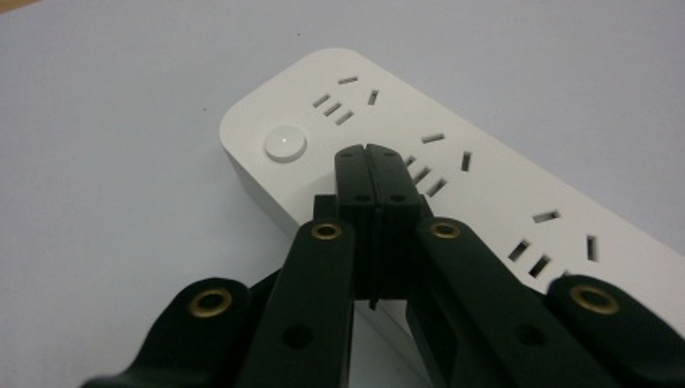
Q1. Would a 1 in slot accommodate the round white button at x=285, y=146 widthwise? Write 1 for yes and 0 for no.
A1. 1

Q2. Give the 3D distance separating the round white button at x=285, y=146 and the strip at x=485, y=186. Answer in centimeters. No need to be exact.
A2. Approximately 7 cm

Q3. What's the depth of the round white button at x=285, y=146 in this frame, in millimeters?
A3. Approximately 119 mm

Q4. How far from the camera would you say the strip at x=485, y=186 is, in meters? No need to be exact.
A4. Approximately 0.11 m

